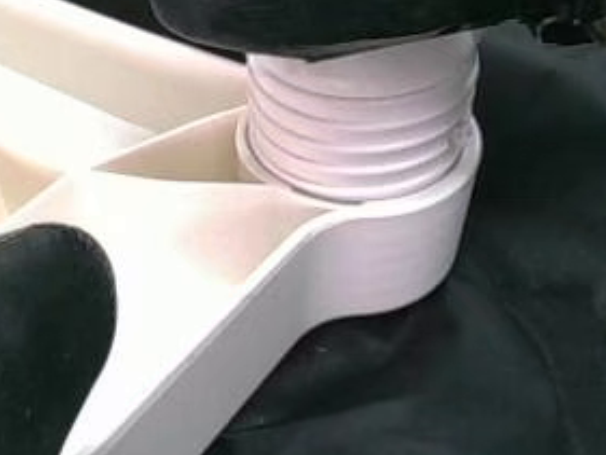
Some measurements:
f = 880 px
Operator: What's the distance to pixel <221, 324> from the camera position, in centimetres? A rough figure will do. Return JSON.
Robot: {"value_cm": 18}
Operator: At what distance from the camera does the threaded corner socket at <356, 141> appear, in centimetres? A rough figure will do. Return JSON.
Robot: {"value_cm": 19}
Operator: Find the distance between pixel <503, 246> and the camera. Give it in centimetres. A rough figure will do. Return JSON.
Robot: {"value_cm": 25}
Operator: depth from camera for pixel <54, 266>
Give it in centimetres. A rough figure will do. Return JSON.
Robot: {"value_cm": 8}
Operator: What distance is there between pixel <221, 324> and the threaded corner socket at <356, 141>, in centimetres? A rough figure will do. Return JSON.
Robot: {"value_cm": 5}
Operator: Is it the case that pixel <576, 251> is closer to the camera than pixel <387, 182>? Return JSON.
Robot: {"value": false}
